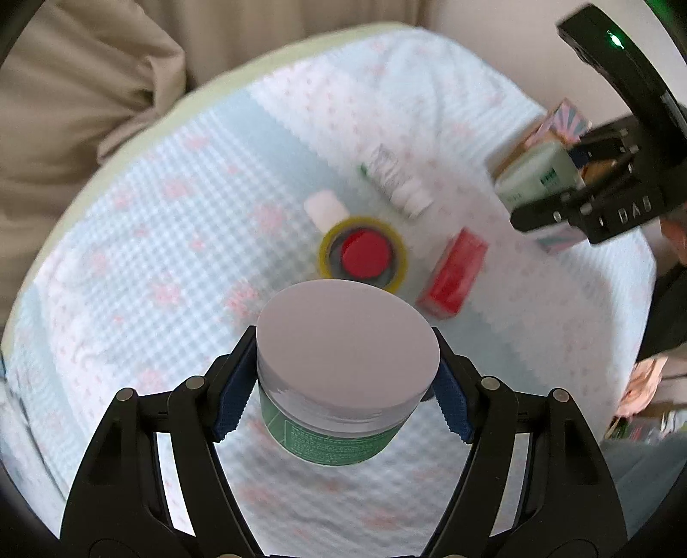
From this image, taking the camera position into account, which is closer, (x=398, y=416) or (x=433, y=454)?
(x=398, y=416)

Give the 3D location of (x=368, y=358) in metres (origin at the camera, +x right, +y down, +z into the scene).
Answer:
(0.008, 0.032, 0.084)

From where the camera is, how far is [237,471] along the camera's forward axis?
8.70 inches

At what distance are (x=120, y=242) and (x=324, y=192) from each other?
0.325 m

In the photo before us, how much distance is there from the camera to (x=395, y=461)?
23.8 centimetres

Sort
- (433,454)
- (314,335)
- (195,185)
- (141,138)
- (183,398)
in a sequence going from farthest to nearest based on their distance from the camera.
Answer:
(141,138) → (195,185) → (433,454) → (314,335) → (183,398)

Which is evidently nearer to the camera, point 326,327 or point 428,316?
point 326,327

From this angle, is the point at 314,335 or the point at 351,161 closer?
the point at 314,335

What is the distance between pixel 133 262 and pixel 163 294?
0.263 feet

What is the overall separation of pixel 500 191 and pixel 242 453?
1.201 ft

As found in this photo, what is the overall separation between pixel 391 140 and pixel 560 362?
0.439m

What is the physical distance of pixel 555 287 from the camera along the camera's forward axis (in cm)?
31.8

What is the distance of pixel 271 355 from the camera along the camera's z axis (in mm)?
80

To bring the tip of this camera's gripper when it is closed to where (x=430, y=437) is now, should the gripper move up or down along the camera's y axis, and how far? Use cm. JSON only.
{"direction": "down", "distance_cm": 17.0}

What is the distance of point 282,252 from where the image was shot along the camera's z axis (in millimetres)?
310

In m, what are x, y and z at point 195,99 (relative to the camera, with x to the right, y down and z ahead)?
(-0.300, -0.333, 0.397)

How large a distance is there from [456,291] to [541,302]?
0.575 feet

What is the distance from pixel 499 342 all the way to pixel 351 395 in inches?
11.99

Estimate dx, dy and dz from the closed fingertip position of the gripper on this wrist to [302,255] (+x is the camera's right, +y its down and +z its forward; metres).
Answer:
(-0.048, -0.044, 0.181)

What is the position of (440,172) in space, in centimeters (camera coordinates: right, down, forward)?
(14.5, -13.7, 36.3)

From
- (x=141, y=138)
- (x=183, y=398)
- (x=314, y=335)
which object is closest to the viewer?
(x=183, y=398)

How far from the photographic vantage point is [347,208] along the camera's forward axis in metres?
0.335

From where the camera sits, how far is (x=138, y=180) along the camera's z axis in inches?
12.83

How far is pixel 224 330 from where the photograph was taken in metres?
0.276

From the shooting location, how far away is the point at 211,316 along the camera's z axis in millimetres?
280

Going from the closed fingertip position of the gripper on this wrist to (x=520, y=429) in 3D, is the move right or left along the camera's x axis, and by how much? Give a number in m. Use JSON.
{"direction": "right", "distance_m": 0.056}

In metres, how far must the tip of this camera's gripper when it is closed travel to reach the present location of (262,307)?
0.184
